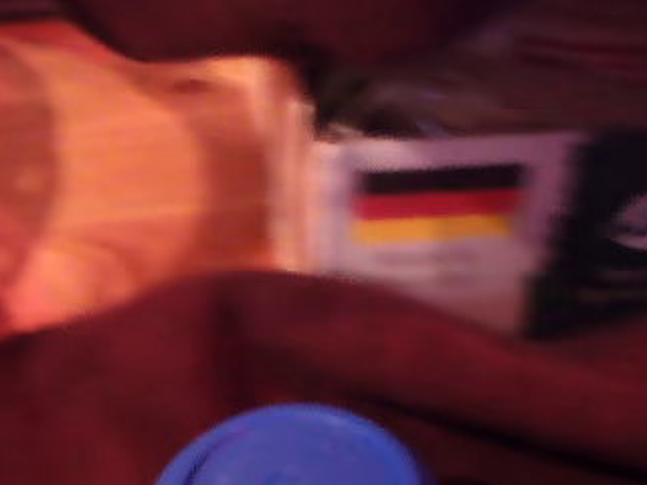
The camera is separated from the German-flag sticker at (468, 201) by 143 mm.
